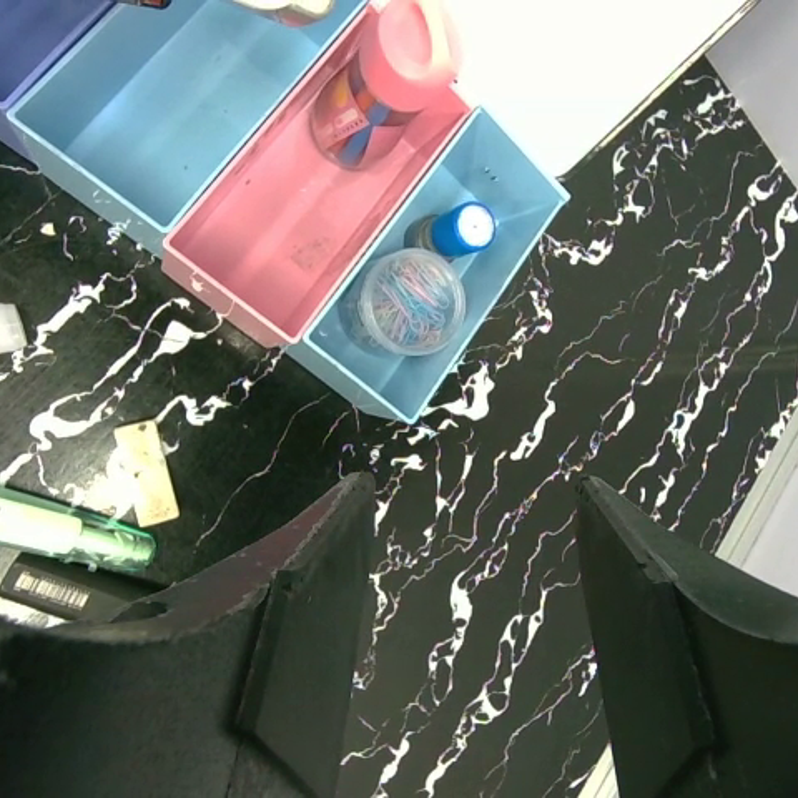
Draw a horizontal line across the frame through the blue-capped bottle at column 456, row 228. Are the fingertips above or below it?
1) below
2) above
1
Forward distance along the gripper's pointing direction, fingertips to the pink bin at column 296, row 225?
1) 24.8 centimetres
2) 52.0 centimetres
1
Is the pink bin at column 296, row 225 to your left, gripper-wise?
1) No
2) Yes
2
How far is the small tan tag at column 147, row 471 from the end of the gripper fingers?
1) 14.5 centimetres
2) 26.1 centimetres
2
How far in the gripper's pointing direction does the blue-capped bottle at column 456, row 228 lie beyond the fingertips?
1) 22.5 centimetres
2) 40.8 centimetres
1
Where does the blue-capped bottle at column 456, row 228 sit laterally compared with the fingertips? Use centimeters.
1.0 centimetres left
